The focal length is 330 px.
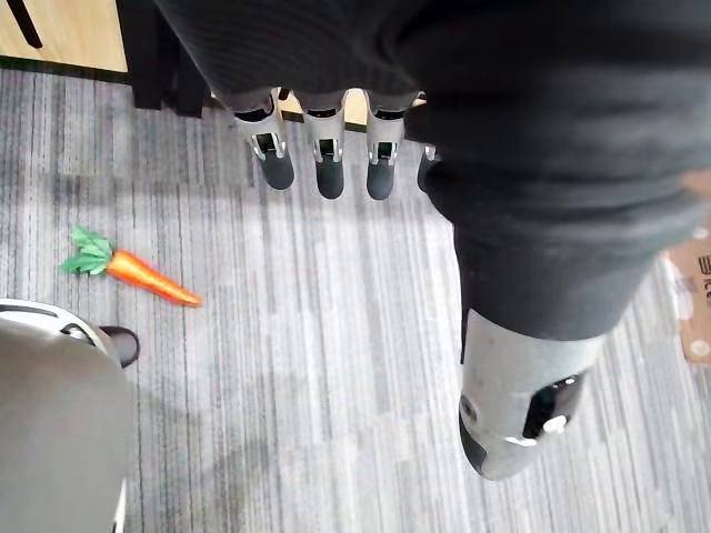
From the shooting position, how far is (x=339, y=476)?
64.6 cm

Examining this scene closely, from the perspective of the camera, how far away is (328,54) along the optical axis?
8.1 centimetres

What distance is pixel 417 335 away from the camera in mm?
737

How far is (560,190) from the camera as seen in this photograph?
6.6 cm

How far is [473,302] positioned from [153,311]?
1.996 feet

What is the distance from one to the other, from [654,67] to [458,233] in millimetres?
43

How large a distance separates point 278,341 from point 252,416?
0.14 metres

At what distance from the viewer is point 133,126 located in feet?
1.95

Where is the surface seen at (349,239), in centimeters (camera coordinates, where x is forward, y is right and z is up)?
(71.7, -3.4, 8.0)

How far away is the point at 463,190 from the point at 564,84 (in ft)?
0.08

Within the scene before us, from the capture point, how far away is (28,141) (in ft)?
1.77

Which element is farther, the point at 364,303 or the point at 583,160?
the point at 364,303

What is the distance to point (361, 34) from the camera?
0.07 metres

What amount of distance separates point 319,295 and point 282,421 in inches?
9.55

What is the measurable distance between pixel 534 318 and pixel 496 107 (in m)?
0.04

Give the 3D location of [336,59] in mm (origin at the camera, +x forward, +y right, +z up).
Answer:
(81, -7, 53)

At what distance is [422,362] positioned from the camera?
0.73m

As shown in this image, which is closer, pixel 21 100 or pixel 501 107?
pixel 501 107

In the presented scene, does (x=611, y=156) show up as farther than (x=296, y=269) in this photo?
No

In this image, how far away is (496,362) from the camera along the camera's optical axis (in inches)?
3.37

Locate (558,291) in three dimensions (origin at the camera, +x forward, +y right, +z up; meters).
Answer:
(0.073, 0.042, -0.003)
